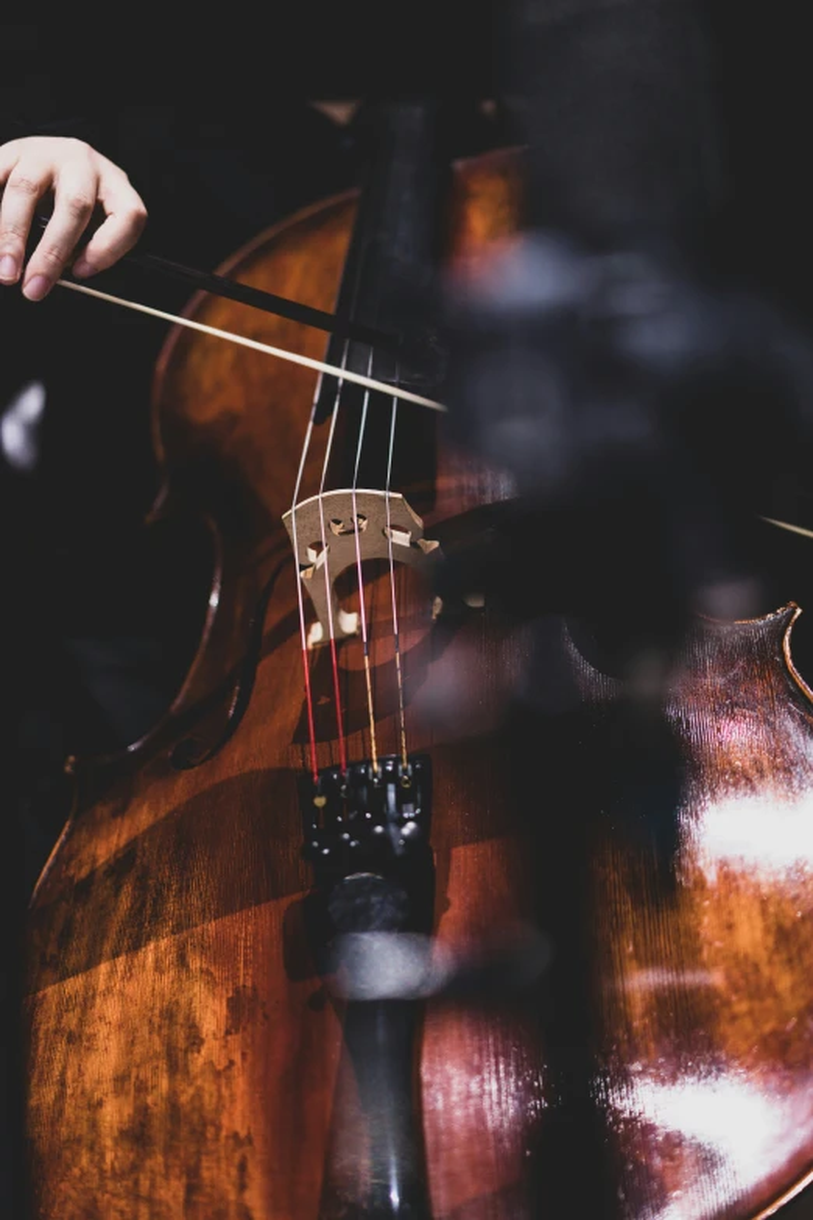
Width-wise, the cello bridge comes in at 9.5cm.
